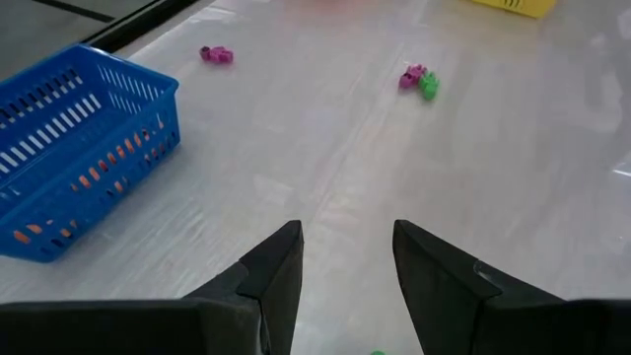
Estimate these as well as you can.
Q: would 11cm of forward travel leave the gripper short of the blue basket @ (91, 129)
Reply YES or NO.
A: YES
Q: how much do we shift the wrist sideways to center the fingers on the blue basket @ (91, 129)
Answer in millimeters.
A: left: 194mm
